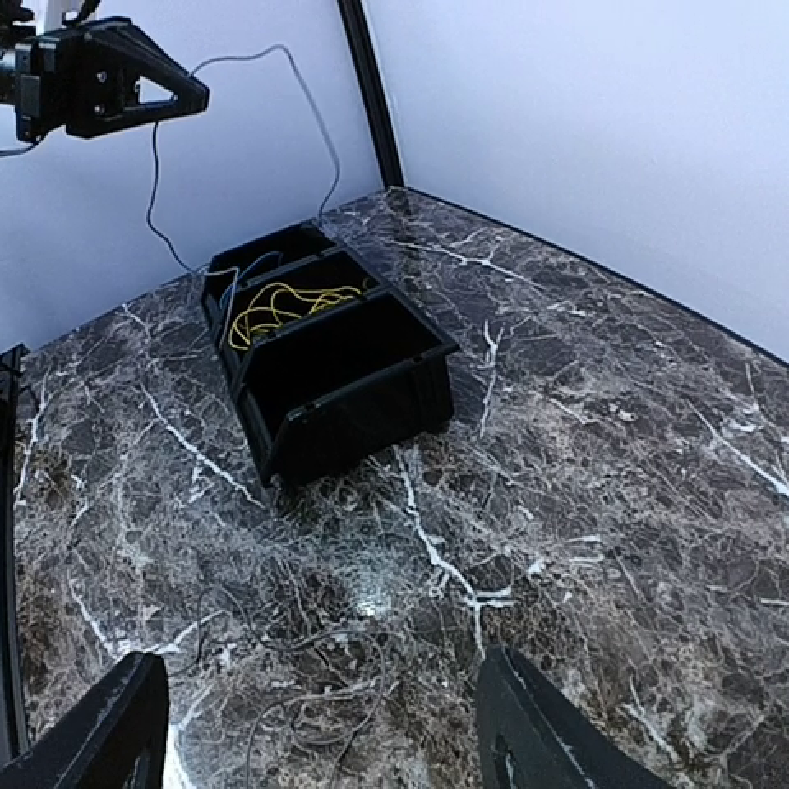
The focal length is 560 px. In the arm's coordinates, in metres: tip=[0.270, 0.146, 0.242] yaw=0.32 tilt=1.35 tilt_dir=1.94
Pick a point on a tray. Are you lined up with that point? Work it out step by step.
Tray: at (336, 354)
Spot straight below the gripper: below the image
Gap right in the image ≈ -0.032 m
Gap up in the image ≈ 0.391 m
Image right, in the arm's axes = (cos(yaw), sin(yaw)) = (cos(0.32), sin(0.32)) = (0.949, 0.315)
Image up, in the arm's axes = (-sin(yaw), cos(yaw)) = (-0.315, 0.949)
Move = gap right × image right + gap up × image up = -0.032 × (0.949, 0.315) + 0.391 × (-0.315, 0.949) = (-0.154, 0.361) m
Target = tip + move = (0.270, 0.146) + (-0.154, 0.361) = (0.116, 0.507) m
Distance to move = √((-0.154)² + 0.361²) = 0.392 m
Lined up (within 0.02 m)? 0.392 ≥ 0.02, so no
